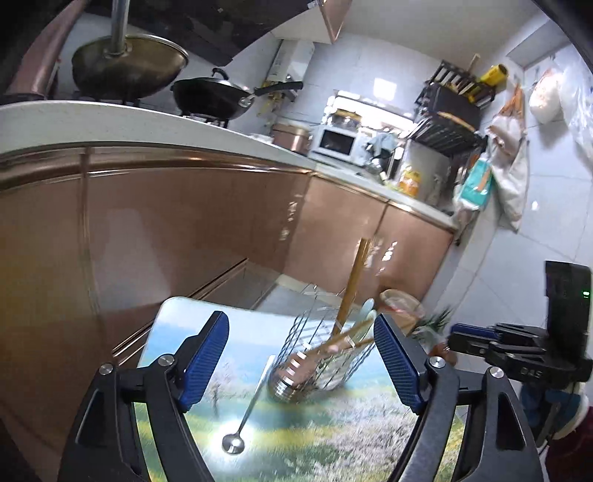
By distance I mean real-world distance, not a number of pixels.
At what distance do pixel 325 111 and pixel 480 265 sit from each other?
5.036 ft

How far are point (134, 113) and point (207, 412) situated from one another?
1.297ft

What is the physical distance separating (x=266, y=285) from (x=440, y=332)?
101.2cm

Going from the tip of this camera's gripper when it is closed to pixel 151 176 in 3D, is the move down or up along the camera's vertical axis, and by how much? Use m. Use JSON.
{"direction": "up", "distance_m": 0.146}

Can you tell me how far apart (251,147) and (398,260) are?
3.392ft

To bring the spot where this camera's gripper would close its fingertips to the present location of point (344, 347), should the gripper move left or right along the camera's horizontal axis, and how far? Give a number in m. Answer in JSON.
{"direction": "right", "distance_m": 0.049}

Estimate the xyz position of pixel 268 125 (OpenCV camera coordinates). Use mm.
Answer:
(-249, -971, 1538)

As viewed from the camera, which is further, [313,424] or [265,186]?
[265,186]

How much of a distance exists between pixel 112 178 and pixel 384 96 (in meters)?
1.90

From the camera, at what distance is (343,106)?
159.0 cm

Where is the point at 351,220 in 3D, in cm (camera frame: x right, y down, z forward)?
(27.7, -17.7, 123.0)

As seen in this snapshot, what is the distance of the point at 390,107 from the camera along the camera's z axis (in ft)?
4.69

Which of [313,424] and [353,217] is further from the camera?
[353,217]

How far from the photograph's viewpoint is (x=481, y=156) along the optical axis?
2.725 ft

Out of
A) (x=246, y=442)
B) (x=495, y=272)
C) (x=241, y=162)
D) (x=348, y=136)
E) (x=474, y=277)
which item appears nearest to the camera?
(x=246, y=442)

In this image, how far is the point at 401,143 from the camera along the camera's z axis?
1577 millimetres

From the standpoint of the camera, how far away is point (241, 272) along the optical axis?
765 mm

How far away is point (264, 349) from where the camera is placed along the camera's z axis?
0.39 meters

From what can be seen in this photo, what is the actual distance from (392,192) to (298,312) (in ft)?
2.76

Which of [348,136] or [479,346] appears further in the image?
[348,136]

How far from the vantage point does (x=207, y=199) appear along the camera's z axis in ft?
1.42

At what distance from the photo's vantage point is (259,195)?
0.68m

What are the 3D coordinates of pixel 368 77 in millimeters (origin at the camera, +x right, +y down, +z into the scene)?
(542, -1410, 1380)

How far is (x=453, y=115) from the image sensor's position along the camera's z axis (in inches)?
37.06

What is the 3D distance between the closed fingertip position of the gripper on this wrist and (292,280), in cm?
131.8

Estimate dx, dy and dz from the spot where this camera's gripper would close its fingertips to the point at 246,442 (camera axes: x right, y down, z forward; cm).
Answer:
(-7.0, 21.1, 8.3)

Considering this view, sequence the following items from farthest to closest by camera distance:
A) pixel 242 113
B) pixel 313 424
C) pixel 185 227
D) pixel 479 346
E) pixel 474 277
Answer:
1. pixel 474 277
2. pixel 242 113
3. pixel 185 227
4. pixel 313 424
5. pixel 479 346
